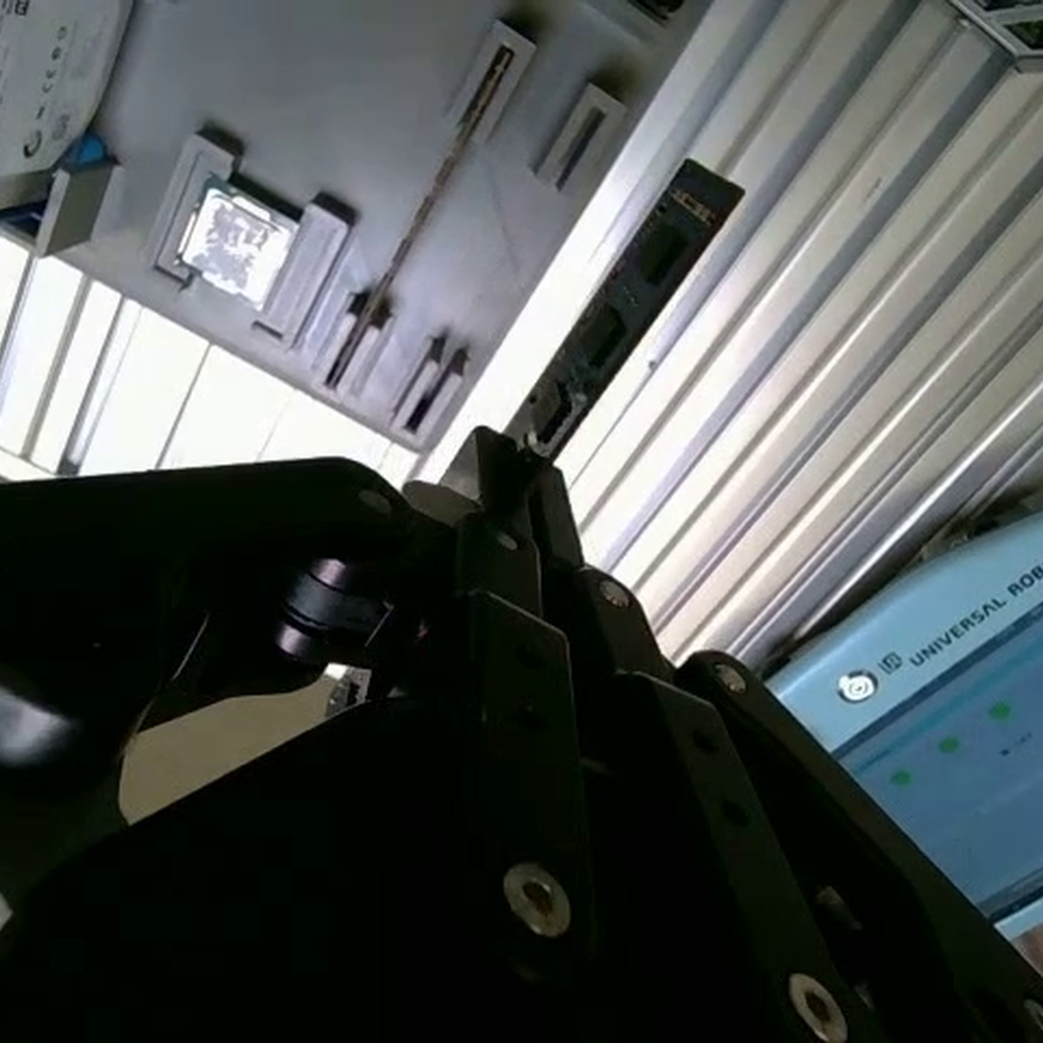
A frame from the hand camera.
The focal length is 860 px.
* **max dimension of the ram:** 0.052 metres
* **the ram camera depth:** 0.148 metres
